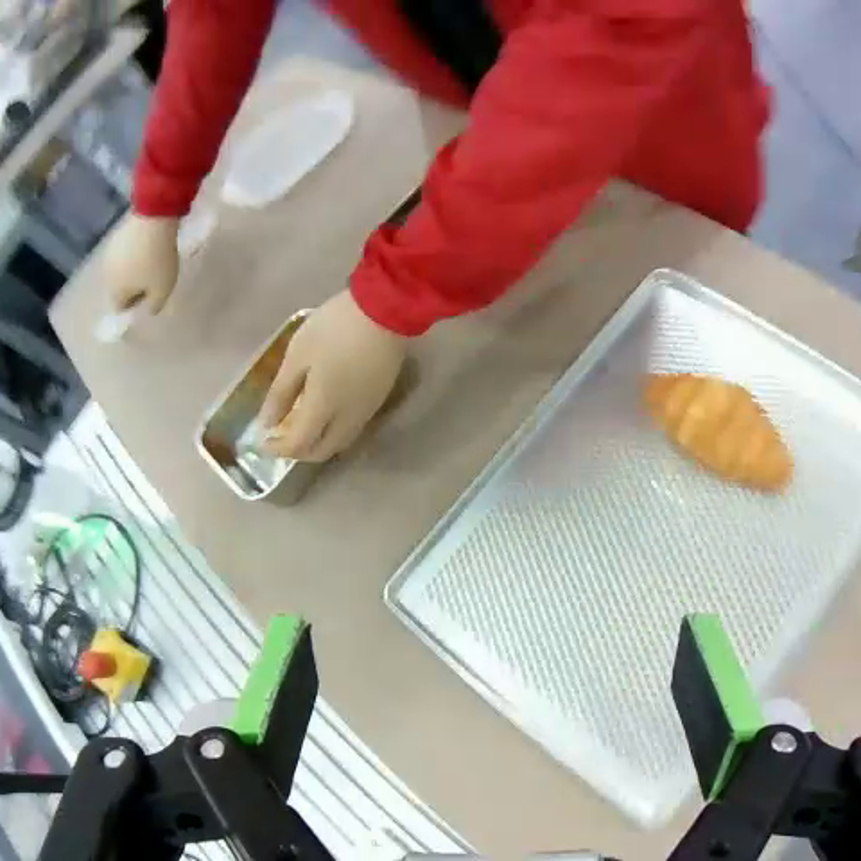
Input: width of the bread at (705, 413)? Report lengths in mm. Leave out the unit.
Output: 67
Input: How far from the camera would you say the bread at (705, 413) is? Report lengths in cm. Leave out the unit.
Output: 50.0
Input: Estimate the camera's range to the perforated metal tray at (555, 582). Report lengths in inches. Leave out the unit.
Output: 21.0
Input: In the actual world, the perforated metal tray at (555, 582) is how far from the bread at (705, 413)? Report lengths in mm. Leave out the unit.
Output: 185
